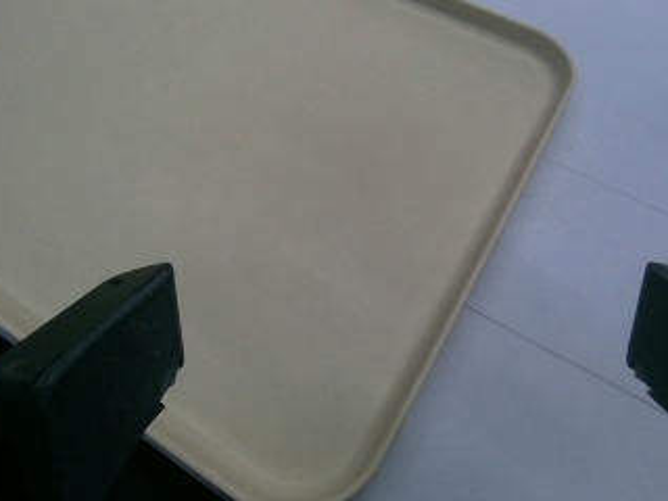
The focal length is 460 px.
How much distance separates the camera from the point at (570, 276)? 19.1 centimeters
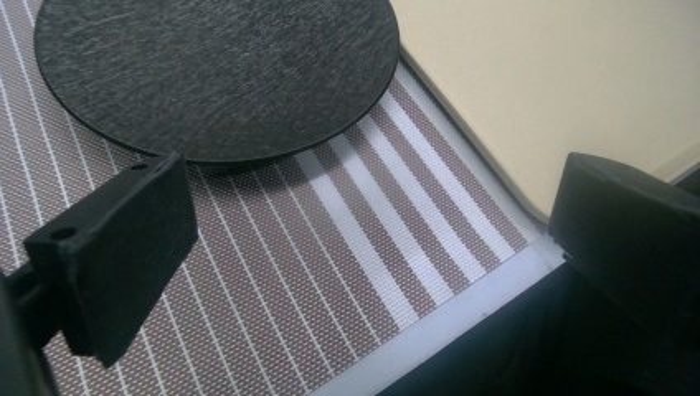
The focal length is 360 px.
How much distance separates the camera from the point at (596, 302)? 19.1 centimeters
